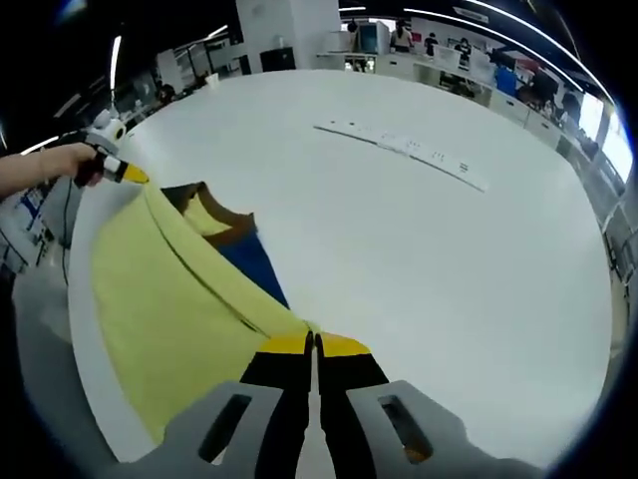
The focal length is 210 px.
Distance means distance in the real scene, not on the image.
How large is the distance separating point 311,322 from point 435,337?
94 millimetres

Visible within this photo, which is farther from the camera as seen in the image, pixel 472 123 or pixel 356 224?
pixel 472 123

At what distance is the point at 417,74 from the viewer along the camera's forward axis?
4.785 feet

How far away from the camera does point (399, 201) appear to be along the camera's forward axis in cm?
20.9

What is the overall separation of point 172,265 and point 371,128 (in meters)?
0.348

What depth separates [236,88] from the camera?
72.8 centimetres

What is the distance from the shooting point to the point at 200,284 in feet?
0.514

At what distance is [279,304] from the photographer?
0.144 metres

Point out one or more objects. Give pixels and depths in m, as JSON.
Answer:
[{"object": "long white strip", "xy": [399, 145], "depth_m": 0.276}, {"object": "yellow garment", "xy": [169, 299], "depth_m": 0.148}, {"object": "brown collar", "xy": [214, 215], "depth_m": 0.220}, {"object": "white table", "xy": [419, 259], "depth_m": 0.166}]

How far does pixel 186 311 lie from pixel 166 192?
22.3 centimetres

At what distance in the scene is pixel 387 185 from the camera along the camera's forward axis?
225 mm

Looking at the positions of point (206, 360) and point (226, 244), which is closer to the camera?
point (206, 360)

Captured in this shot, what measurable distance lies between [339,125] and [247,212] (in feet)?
0.764

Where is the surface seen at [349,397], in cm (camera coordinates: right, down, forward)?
(1.2, 5.2, 5.5)

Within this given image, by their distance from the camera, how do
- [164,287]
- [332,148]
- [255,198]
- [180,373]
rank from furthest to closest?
1. [332,148]
2. [255,198]
3. [164,287]
4. [180,373]

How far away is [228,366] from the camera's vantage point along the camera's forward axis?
11.7cm

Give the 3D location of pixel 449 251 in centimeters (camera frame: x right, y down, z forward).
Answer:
(12.4, 1.1, 16.6)

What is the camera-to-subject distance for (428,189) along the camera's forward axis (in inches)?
8.50
